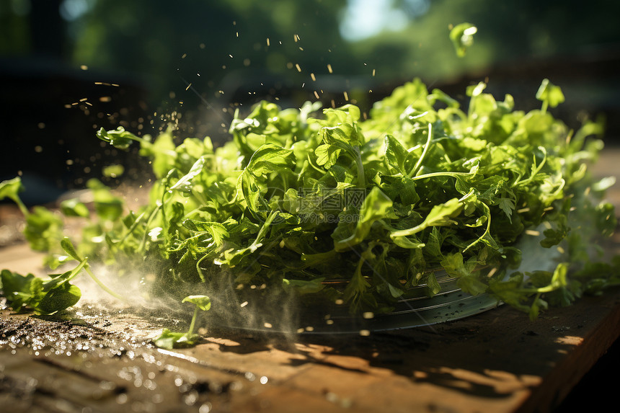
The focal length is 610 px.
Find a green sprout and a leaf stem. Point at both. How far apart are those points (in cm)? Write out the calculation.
Green sprout: pixel (187, 336), depth ≈ 35.4 cm
Leaf stem: pixel (423, 152), depth ≈ 37.4 cm
Difference in the image plane ≈ 17.7 cm
Depth difference = 37.4 - 35.4 = 2.0 cm
Distance = sqrt(difference in the image plane^2 + depth difference^2) = sqrt(17.7^2 + 2.0^2) = 17.8 cm
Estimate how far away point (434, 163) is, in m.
0.39
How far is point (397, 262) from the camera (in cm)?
35.2
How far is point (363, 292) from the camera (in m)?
0.35
